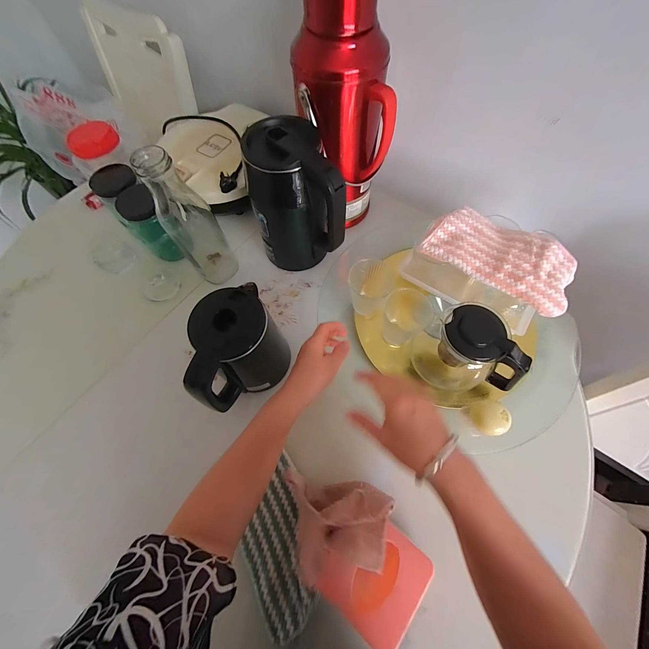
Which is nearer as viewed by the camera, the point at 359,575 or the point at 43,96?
the point at 359,575

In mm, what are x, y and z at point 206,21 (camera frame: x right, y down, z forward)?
(-281, -721, 661)

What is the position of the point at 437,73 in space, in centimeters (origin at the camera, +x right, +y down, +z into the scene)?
(19.3, -42.7, 47.2)

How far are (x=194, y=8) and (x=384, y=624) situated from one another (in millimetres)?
1181

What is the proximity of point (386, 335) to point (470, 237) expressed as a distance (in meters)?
0.216

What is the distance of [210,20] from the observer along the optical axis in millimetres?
660

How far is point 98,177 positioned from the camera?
1.807ft

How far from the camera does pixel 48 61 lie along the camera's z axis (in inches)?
41.55

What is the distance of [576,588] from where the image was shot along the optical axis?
67.3cm

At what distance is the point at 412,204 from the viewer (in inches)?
25.67

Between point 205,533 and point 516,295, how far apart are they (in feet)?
1.653

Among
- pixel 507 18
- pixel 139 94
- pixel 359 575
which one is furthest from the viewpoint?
pixel 139 94

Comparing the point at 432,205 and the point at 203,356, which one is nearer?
the point at 203,356

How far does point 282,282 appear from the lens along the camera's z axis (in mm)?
600

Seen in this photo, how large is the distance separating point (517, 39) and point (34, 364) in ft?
4.184

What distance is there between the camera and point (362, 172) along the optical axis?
1.772 ft

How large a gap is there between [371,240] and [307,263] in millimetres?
233

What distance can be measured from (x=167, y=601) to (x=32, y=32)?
1.754 metres

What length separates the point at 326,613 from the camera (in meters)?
0.382

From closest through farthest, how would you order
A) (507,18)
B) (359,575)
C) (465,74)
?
(359,575) → (507,18) → (465,74)

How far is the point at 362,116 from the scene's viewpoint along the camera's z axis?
0.461 m

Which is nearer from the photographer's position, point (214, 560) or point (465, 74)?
point (214, 560)

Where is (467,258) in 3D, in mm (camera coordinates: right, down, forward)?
(227, -105, 441)
